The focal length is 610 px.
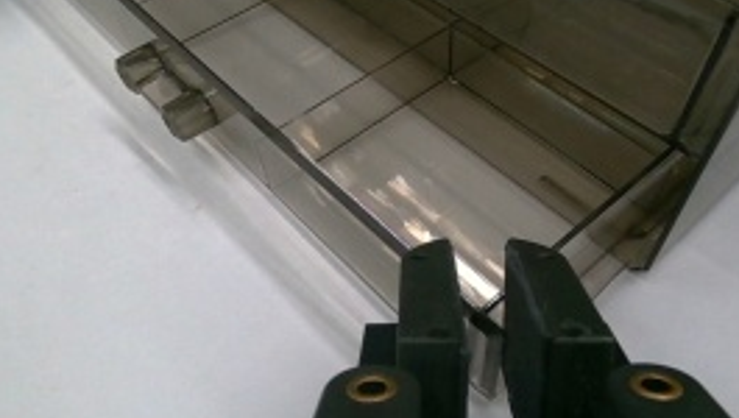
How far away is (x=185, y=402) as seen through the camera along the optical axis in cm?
13.0

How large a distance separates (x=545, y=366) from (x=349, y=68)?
0.474ft

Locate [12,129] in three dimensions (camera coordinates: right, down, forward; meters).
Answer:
(-0.103, -0.023, 0.188)

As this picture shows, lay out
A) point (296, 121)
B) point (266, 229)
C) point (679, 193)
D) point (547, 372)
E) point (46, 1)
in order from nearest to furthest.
point (547, 372) < point (679, 193) < point (266, 229) < point (296, 121) < point (46, 1)

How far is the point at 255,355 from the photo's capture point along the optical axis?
0.137 meters

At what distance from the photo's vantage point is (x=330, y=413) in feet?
0.204

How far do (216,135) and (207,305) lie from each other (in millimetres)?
54

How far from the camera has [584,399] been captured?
0.069m

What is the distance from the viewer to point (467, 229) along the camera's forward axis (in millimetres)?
154

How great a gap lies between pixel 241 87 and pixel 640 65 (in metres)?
0.121

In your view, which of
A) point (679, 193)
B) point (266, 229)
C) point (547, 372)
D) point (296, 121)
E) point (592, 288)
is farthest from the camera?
point (296, 121)

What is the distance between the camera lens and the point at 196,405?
0.130m

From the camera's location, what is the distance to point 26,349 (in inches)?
5.55

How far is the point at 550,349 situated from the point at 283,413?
7.5 cm

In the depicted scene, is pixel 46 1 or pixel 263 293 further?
pixel 46 1

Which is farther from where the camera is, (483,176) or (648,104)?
(483,176)

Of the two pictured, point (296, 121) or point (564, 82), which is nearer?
point (564, 82)

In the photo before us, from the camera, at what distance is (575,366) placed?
0.226 ft

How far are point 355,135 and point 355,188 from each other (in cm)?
2.0

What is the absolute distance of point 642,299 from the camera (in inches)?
5.44

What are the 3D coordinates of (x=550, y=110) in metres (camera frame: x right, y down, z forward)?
(0.050, -0.027, 0.166)

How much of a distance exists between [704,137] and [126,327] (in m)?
0.130

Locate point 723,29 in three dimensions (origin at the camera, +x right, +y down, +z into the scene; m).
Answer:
(0.059, -0.030, 0.097)
